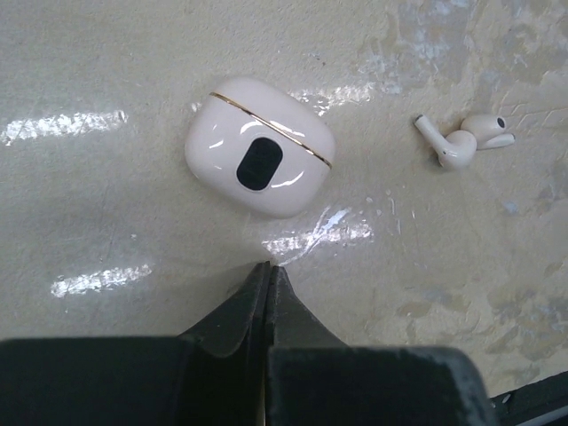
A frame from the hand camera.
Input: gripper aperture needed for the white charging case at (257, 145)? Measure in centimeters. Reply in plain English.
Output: Width-wise, the white charging case at (257, 145) comes in at 5.1 cm.
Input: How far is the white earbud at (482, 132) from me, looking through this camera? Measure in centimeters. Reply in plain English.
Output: In this image, the depth of the white earbud at (482, 132) is roughly 15.5 cm.
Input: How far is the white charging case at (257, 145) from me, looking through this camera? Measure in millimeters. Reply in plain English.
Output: The white charging case at (257, 145) sits 120 mm from the camera.
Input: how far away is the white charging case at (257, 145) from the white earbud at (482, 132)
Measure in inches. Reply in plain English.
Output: The actual distance between the white earbud at (482, 132) and the white charging case at (257, 145) is close to 4.1 in.
